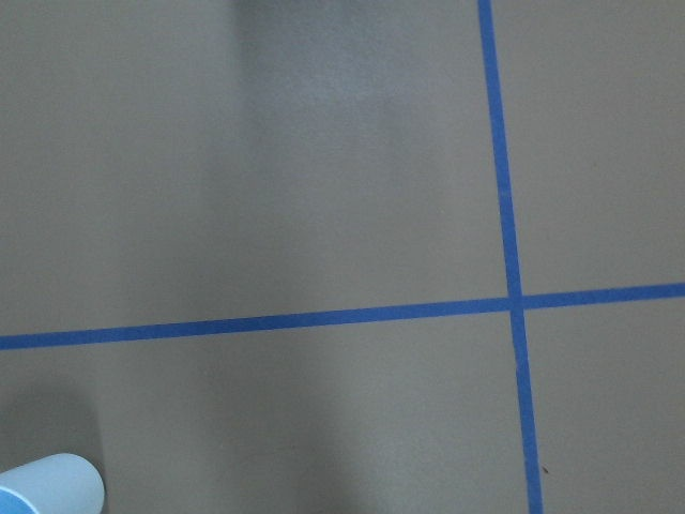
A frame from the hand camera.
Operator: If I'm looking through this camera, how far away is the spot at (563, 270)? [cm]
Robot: 35.5
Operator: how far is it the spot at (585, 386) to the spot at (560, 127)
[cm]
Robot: 18.7
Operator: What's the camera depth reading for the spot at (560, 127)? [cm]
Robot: 35.8
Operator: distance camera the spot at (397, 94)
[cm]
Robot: 36.0
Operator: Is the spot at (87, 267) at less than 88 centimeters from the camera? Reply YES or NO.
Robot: YES
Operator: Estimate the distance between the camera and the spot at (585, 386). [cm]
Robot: 35.3
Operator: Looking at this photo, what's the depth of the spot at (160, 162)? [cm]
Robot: 36.0
